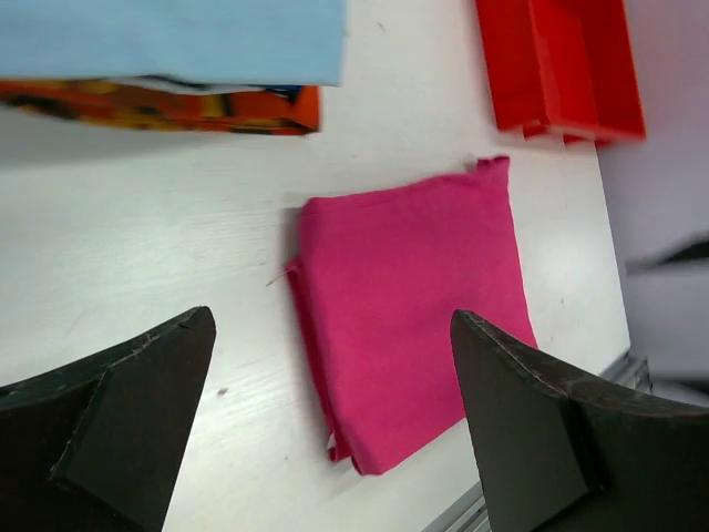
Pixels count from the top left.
**What's the spatial distance between the trousers seen at (410, 321) and the surface at (664, 36), in millimeters? Reply in plain English.**
Best guess: 796 millimeters.

**Report the point-to-point distance between the surface at (48, 110) and the surface at (399, 307). Give it in millimeters. Reply in plain English.**
About 302 millimeters apart.

**depth from camera for the surface at (399, 307)
Give it in millimeters. Reply in plain English.**
406 millimeters from the camera.

